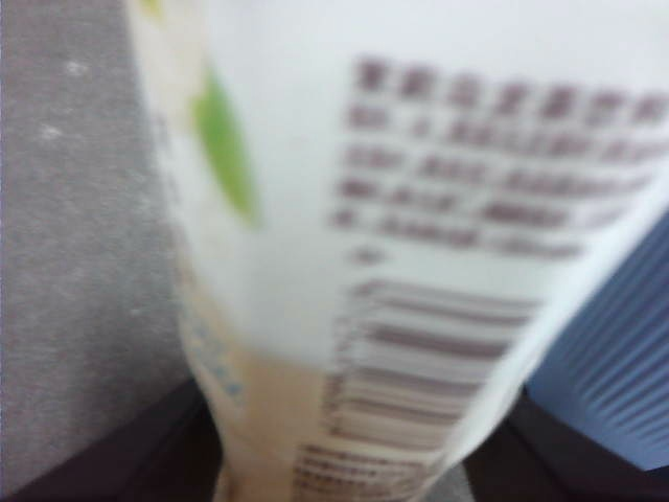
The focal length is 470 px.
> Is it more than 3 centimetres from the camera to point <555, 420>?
yep
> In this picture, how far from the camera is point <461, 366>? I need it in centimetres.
It's roughly 5.6 centimetres from the lens.
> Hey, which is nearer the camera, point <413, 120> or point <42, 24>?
It's point <413, 120>.
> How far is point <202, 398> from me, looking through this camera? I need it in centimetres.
9.4 centimetres.
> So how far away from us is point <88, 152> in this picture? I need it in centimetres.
Roughly 25.5 centimetres.
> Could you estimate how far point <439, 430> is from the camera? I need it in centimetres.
6.4 centimetres.
